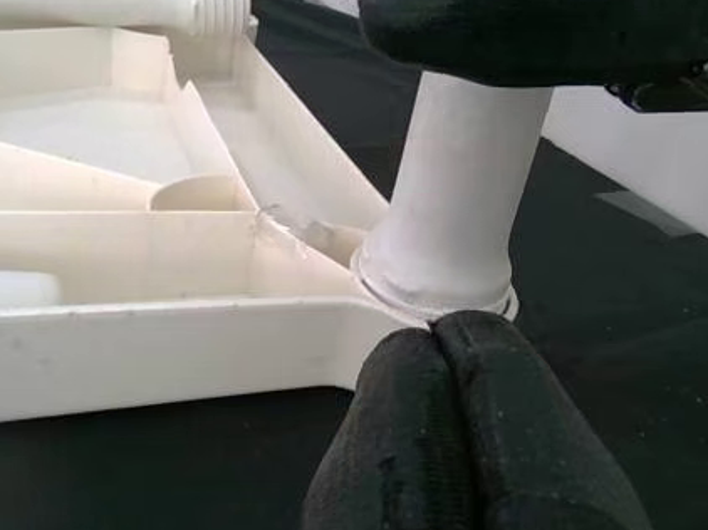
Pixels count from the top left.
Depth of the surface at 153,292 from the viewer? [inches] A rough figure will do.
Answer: The camera is 8 in from the surface at 153,292.
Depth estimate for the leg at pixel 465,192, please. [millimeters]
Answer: I'd say 194 mm.
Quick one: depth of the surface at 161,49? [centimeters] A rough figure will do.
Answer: The surface at 161,49 sits about 38 cm away.
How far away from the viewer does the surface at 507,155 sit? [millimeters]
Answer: The depth is 189 mm.
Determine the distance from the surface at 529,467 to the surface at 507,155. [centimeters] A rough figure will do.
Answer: That's roughly 14 cm.
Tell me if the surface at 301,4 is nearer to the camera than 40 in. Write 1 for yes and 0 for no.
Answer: 1
